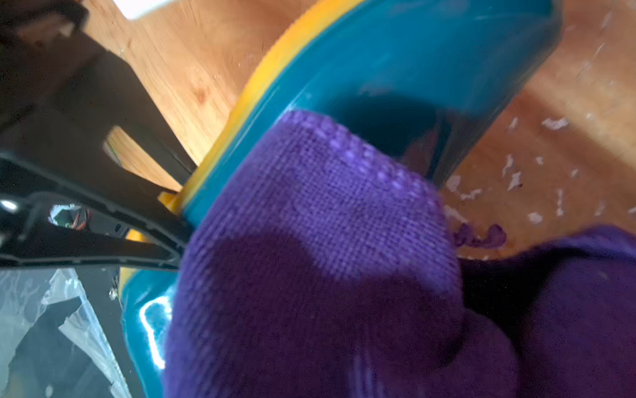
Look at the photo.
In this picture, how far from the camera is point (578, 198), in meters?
0.146 meters
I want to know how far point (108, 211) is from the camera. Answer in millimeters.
108 millimeters
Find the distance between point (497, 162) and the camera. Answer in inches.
6.5 inches
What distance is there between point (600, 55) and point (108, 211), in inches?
9.5 inches
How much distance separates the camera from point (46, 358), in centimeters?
36.1 centimeters
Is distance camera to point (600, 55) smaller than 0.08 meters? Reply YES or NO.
NO
